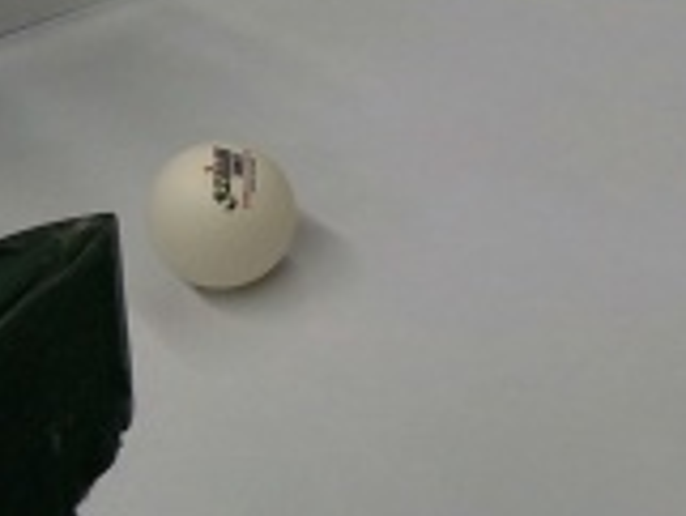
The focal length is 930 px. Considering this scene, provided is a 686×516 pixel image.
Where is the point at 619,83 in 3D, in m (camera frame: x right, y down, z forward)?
(0.104, -0.065, 0.333)

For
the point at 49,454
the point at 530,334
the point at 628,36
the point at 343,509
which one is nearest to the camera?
the point at 49,454

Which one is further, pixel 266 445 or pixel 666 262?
pixel 666 262

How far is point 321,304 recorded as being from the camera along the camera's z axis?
26.0 centimetres

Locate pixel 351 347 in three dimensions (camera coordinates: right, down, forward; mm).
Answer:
(3, 23, 245)

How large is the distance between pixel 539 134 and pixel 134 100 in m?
0.16

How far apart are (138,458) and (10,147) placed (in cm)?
16.5

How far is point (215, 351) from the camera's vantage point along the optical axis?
0.25 metres

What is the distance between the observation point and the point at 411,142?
318mm

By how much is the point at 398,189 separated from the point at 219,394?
0.09 meters

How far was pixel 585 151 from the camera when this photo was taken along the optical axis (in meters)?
0.30

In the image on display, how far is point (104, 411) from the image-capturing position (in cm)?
8.8

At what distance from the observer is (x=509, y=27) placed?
379mm

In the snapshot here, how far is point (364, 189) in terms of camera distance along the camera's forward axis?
30.0cm

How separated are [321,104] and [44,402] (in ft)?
0.91

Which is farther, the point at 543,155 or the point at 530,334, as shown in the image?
the point at 543,155

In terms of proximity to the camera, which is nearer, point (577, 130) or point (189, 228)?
point (189, 228)

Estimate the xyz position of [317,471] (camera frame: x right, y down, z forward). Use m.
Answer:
(-0.005, 0.047, 0.217)

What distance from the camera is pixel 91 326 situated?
84 millimetres

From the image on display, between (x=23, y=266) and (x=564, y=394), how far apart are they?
16.6 centimetres

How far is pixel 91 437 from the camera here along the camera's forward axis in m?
0.09

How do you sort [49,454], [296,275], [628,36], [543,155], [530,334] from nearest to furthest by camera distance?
1. [49,454]
2. [530,334]
3. [296,275]
4. [543,155]
5. [628,36]

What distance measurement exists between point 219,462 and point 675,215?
0.483 ft
